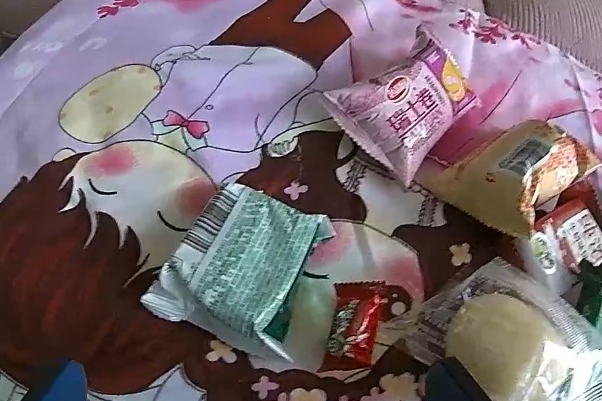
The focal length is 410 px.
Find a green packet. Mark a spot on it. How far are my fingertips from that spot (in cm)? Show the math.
Where the fingertips would meet: pixel (252, 351), depth ≈ 13.1 cm
Green packet: pixel (230, 278), depth ≈ 16.2 cm
Ahead = object depth - fingertip depth = 16.2 - 13.1 = 3.1 cm
Right of the fingertips ≈ -0.9 cm
Down from the fingertips ≈ -2.2 cm
Straight-line distance = sqrt(ahead^2 + right^2 + down^2) = sqrt(3.1^2 + (-0.9)^2 + (-2.2)^2) = 3.9 cm
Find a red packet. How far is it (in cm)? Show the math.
Pixel: (360, 302)
Opposite edges: (346, 369), (363, 282)
Size in the image = sqrt((363 - 346)^2 + (369 - 282)^2) = 89 px
Real size ≈ 3.7 cm
Distance = focal length * real size / size in the image = 410 * 3.7 / 89 = 17.0 cm
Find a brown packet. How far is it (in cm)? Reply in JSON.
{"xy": [500, 185], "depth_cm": 16.6}
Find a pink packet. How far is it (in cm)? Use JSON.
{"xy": [396, 113], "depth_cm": 19.0}
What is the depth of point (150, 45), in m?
0.253
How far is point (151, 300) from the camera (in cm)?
16.9
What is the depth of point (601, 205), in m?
0.196
